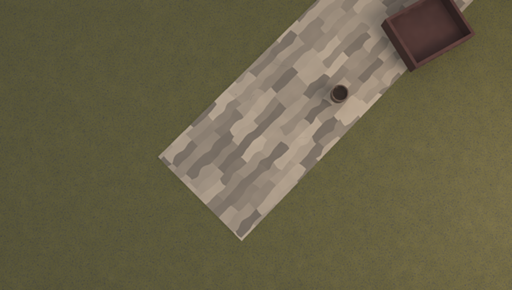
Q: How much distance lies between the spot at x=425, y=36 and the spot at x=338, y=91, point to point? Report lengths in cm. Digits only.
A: 18.8
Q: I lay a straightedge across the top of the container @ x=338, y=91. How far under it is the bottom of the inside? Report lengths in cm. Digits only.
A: 1.8
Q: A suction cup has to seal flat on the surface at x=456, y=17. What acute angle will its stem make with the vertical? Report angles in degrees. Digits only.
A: 89
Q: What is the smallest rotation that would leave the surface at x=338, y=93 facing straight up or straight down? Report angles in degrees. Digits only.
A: 0
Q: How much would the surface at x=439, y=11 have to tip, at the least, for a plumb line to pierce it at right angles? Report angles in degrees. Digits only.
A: 0
